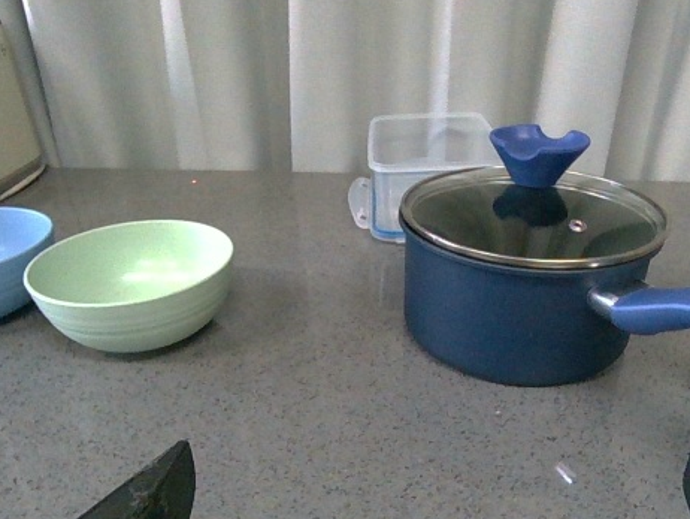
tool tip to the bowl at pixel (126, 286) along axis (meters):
0.34
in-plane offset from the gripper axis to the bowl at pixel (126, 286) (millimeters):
208 left, 137 down
